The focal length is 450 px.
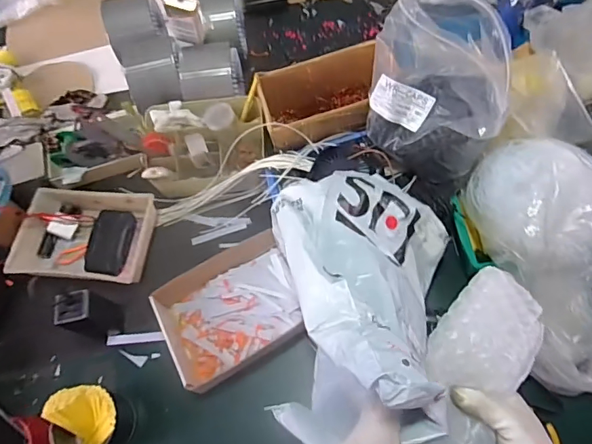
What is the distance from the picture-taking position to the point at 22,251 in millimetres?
882

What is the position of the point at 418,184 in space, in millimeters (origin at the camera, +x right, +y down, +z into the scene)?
(216, -68, 770)

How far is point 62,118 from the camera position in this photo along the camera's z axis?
3.380 ft

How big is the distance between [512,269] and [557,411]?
22.6 centimetres

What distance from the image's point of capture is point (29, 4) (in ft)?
3.775

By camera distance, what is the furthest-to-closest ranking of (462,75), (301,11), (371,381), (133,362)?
1. (301,11)
2. (133,362)
3. (462,75)
4. (371,381)

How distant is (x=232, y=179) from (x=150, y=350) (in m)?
0.338

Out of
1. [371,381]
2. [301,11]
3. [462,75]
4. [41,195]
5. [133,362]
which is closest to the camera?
[371,381]

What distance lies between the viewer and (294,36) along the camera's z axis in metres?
1.092

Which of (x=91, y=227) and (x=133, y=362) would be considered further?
(x=91, y=227)

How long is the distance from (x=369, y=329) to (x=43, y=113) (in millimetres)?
949

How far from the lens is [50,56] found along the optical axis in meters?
1.146

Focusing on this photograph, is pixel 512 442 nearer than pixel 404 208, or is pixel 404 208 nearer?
pixel 512 442

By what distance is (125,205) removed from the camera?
2.927 ft

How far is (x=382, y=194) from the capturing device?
0.668 meters

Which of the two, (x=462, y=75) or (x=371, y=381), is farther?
(x=462, y=75)

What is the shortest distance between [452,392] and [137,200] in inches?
26.34

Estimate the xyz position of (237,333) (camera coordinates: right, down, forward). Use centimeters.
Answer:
(-10.0, 18.9, 79.3)

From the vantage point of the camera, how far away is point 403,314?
0.554 metres

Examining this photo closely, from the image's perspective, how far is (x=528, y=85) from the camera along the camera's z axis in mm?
732

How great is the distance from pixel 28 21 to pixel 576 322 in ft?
4.585

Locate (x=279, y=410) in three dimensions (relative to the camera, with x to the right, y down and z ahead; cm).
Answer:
(-1.8, 22.5, 55.7)

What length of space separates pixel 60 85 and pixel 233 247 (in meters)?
0.687
